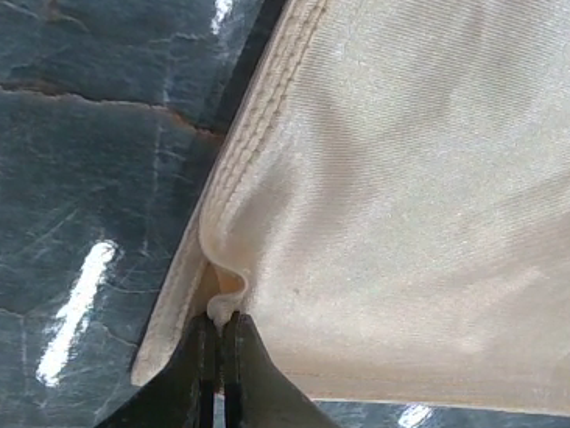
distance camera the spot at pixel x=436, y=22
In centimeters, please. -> About 12 centimeters.
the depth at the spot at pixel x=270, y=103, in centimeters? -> About 12 centimeters.
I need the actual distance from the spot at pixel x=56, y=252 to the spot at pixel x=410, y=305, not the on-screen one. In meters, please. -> About 0.10 meters.
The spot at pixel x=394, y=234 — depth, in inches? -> About 6 inches.
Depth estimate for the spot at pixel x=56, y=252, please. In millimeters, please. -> About 124 millimeters.
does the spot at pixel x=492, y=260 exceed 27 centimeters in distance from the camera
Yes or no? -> No.
